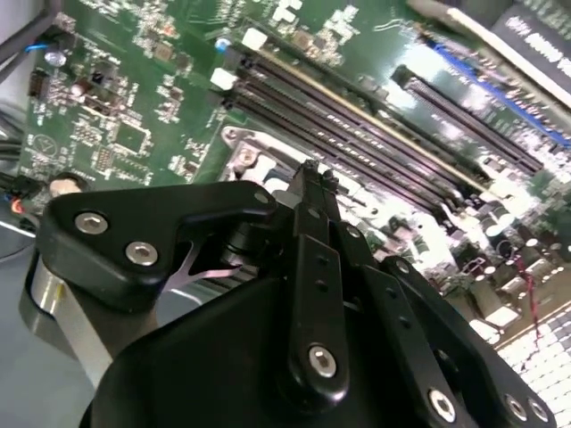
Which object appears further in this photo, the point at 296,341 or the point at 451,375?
the point at 451,375

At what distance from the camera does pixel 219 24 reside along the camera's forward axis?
0.509 ft

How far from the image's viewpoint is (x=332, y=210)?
0.134 m

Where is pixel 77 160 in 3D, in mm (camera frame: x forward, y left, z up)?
(195, 115, 29)

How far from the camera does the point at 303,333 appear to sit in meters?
0.067

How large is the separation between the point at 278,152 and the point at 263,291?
0.116m

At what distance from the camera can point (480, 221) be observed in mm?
214

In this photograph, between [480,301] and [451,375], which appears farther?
[480,301]

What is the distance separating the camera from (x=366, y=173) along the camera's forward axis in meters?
0.193

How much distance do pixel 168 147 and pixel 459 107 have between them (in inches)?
5.80

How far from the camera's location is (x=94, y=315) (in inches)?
2.66

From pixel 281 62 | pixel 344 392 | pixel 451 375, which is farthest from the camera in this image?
pixel 281 62

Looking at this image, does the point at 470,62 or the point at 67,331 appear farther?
the point at 470,62

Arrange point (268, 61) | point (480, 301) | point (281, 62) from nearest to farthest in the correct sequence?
point (281, 62) < point (268, 61) < point (480, 301)

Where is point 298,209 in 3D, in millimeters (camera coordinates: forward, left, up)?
(117, -5, 1)

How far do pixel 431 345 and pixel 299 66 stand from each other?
0.112 meters

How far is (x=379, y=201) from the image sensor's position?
206 mm

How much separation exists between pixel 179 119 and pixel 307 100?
0.215 feet

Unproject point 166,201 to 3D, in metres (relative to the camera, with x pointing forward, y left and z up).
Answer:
(0.090, 0.030, 0.003)

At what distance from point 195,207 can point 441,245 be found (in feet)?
0.593

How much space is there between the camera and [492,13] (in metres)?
0.091

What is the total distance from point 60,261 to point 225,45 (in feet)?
0.384

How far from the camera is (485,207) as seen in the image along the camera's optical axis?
185 mm
